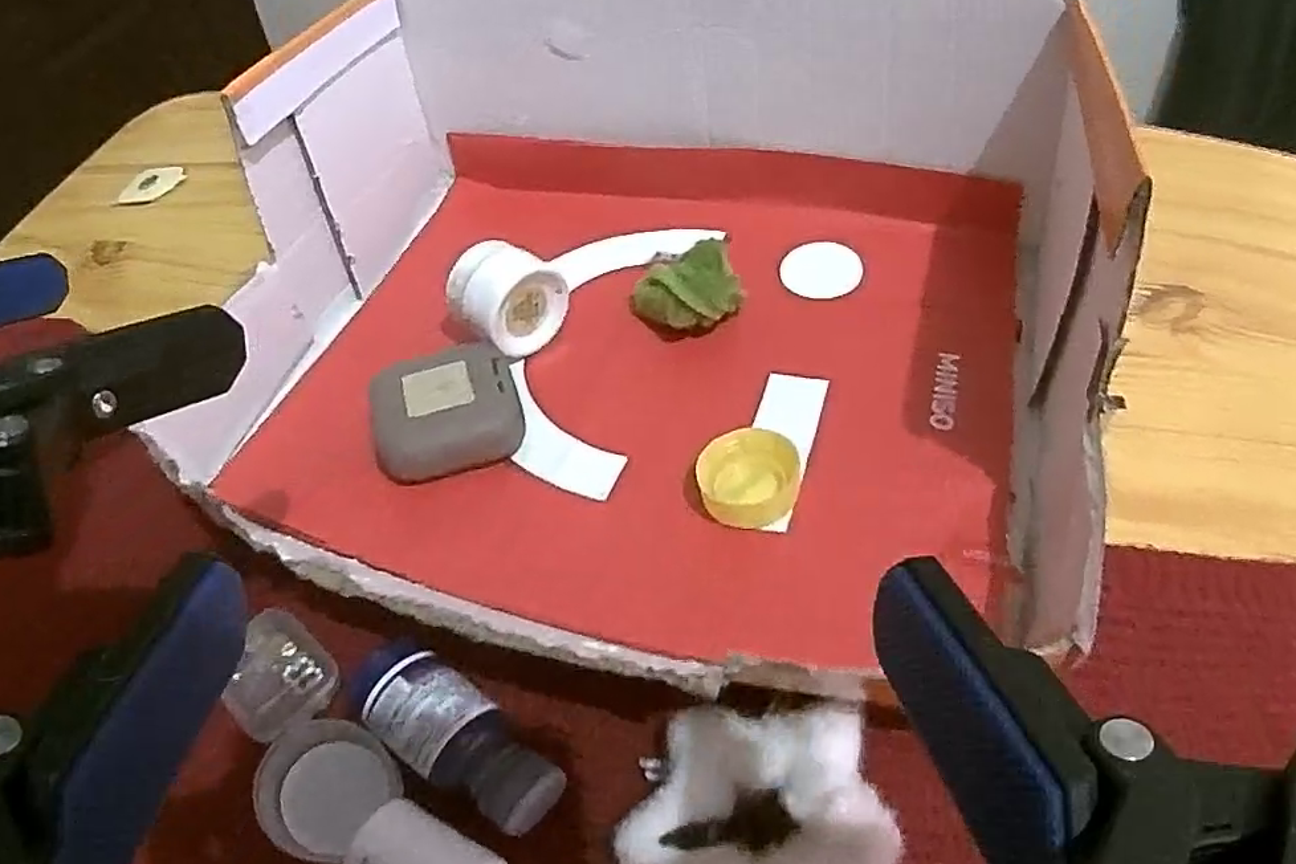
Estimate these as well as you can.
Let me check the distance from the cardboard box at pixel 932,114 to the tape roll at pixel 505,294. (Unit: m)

~0.171 m

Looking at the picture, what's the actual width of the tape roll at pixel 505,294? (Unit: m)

~0.045 m

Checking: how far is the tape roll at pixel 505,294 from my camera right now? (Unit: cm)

~27.7 cm

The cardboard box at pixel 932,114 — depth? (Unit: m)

~0.274 m

